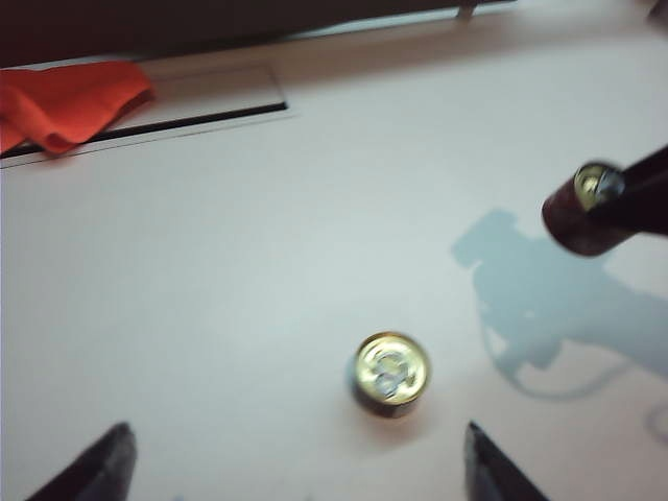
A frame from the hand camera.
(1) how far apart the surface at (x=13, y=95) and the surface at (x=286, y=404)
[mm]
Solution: My estimate is 427 mm.
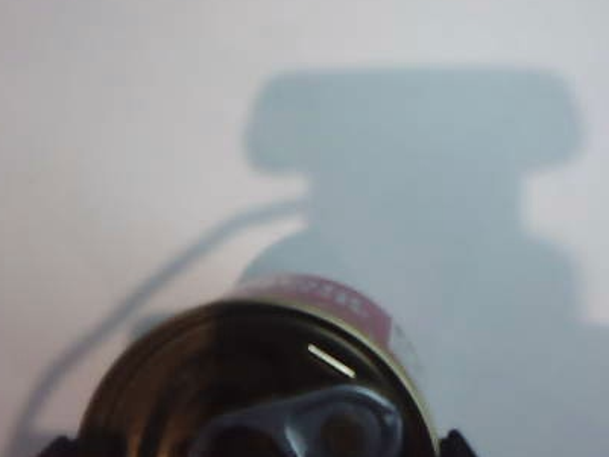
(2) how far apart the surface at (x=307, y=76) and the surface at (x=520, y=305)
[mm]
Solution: My estimate is 80 mm.
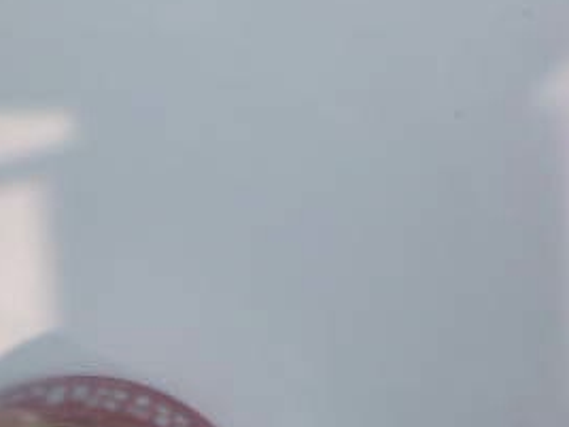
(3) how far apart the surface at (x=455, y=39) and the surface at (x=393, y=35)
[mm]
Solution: My estimate is 8 mm.
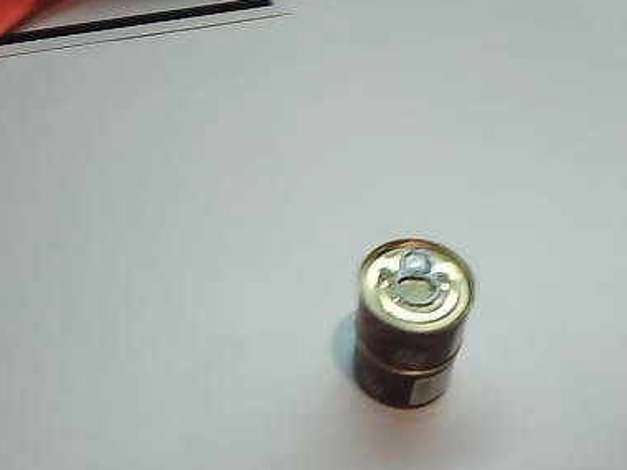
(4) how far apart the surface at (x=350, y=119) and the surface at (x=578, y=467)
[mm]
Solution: My estimate is 276 mm.
